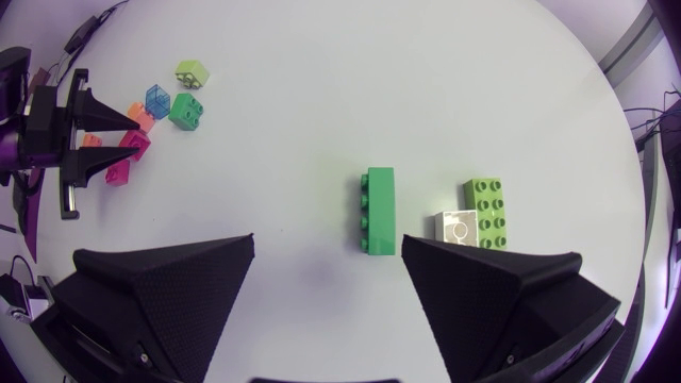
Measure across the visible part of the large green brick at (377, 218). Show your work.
Actual size ≈ 6.1 cm
Edge pixels: (377, 167), (377, 254)
Size in pixels = 254 - 167 = 87 px
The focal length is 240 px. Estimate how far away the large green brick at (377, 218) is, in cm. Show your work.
Depth = focal length * actual size / size in pixels = 240 * 6.1 / 87 = 16.8 cm
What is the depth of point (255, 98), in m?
0.235
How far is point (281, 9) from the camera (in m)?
0.276
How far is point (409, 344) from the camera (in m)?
0.163
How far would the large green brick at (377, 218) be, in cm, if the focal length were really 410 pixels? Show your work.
Depth = focal length * actual size / size in pixels = 410 * 6.1 / 87 = 28.7 cm
